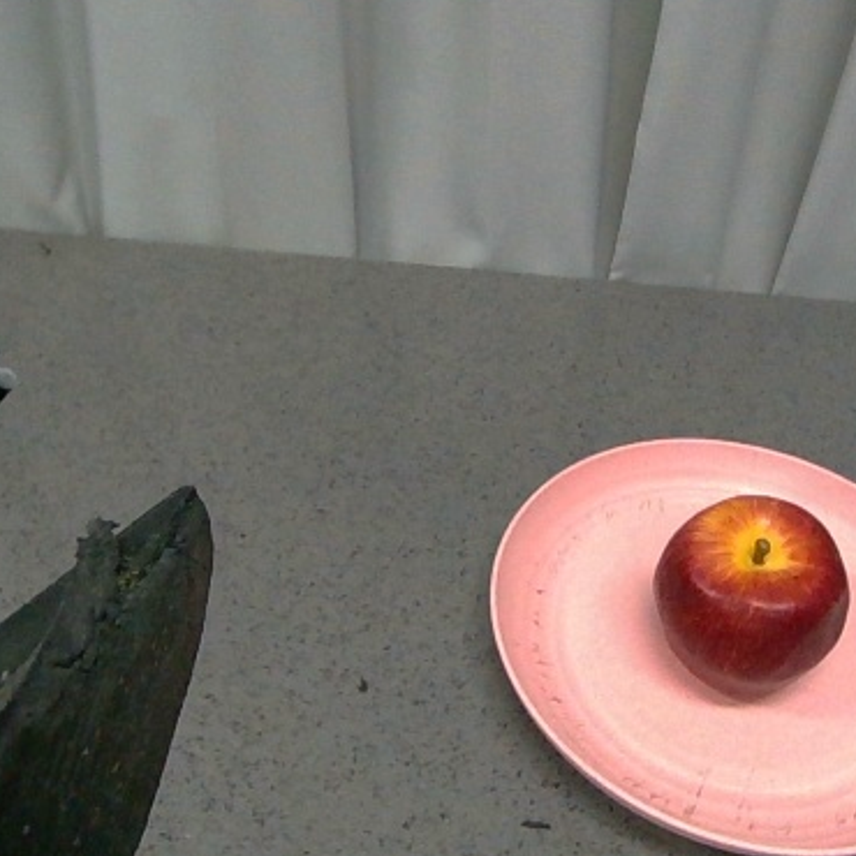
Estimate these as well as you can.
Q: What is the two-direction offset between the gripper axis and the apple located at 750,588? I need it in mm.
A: You'd move 91mm to the right and 203mm down.
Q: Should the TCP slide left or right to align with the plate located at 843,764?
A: The plate located at 843,764? right.
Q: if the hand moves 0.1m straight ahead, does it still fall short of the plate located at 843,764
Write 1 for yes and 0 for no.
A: 1
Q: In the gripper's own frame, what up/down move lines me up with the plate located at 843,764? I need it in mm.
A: Move the gripper 273mm down.
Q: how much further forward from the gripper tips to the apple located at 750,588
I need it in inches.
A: About 7.7in, forward only.
